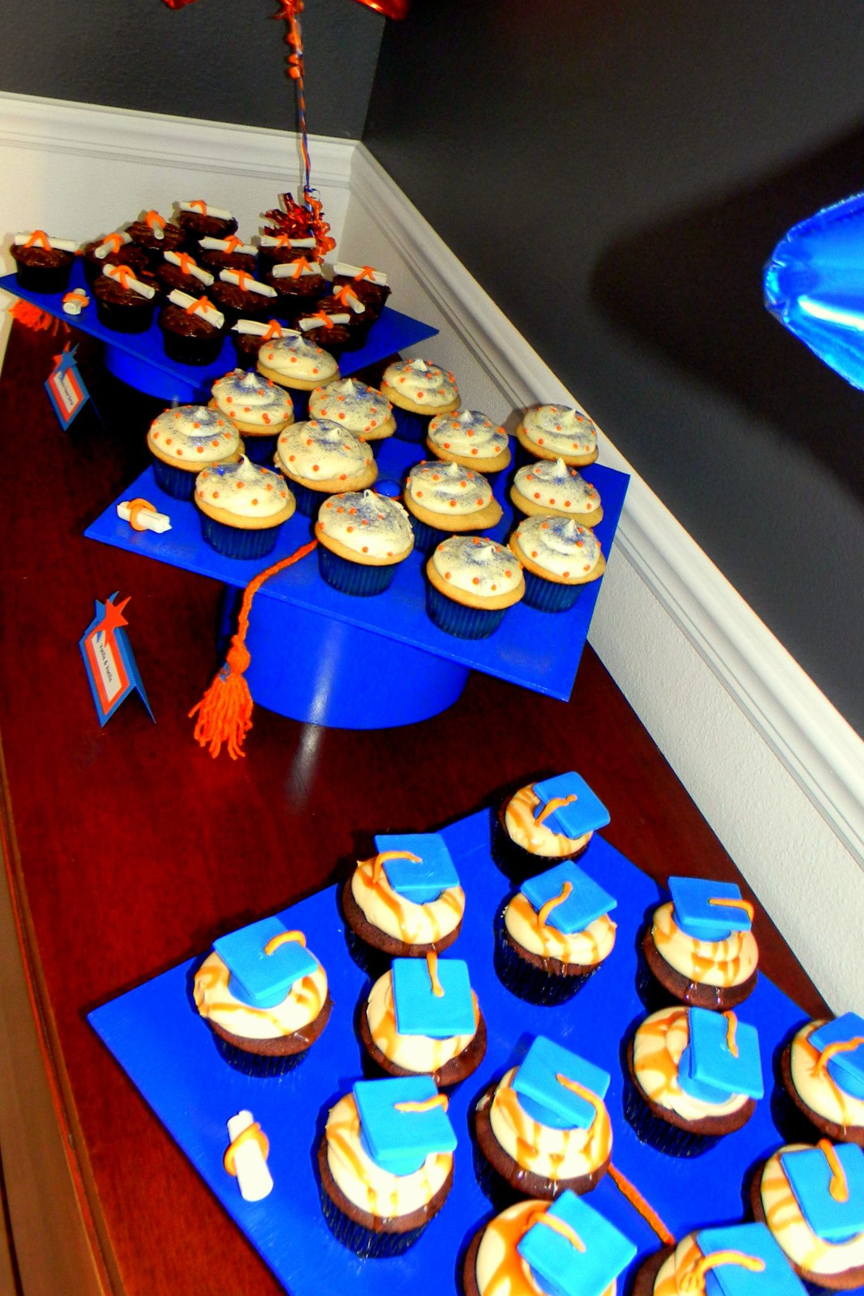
How far away does the vanilla cupcake located at (472, 586) sit from the point where this was shot?
The depth is 82cm.
How far away does the orange yarn tassel located at (231, 681) sit from the point where this was shot?
The depth is 84cm.
How far away does pixel (96, 1095) sit from the point where this was shot?
The depth is 68cm.
How far away does the blue cupcake liner located at (462, 616) sit from the point where this was shot?
The depth is 83cm.
How far away does the cupcake with swirled frosting located at (362, 541) sit from the point where this was shot?
The depth is 82cm.
How far away does the cupcake with blue fondant graduation cap located at (386, 1164) sit from the point where this was shot?
The depth is 60cm.
Which is farther from the spot the photo was taken from, pixel (365, 596) or the fondant graduation cap topper located at (403, 1121)?
It would be pixel (365, 596).
What's the distance from my viewpoint to pixel (636, 28)?
I'd estimate 99cm.
